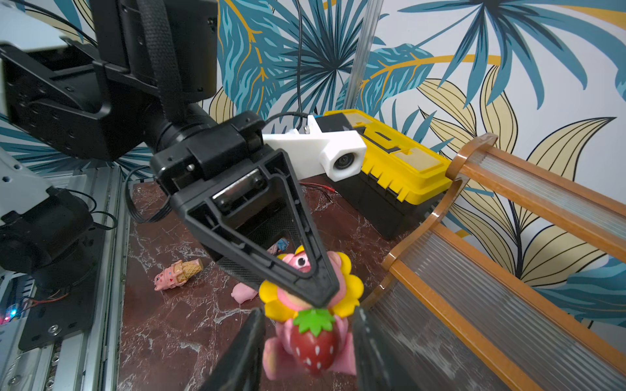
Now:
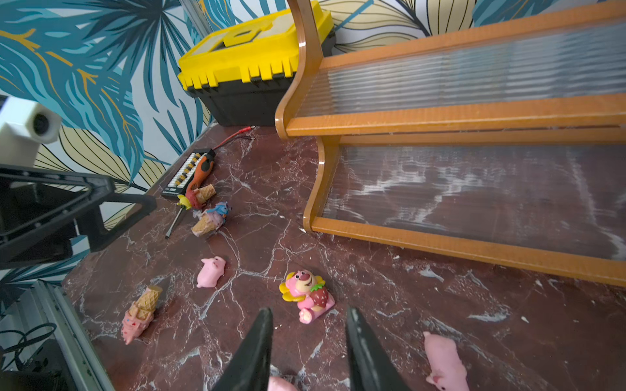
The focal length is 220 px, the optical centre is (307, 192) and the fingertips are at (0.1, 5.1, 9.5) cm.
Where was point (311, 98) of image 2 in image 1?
[412, 246]
